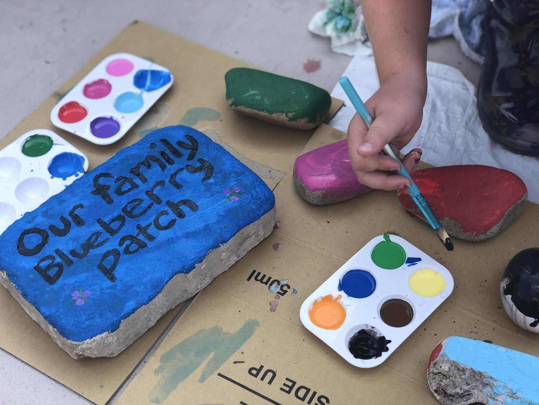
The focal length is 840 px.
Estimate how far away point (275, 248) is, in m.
0.79
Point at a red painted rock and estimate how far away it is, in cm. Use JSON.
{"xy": [469, 198], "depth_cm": 77.6}
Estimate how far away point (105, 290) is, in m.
0.71
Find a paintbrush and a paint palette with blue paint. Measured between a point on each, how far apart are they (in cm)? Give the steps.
Paintbrush: at (403, 170), depth ≈ 72.1 cm
Paint palette with blue paint: at (376, 300), depth ≈ 73.6 cm
Offset in the image plane ≈ 11.5 cm
Depth offset = 73.6 - 72.1 = 1.5 cm
Straight-line distance = √(offset in the image plane² + depth offset²) = √(11.5² + 1.5²) = 11.6 cm
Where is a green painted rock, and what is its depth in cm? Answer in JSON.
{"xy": [276, 98], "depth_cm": 85.4}
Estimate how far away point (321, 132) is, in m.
0.88
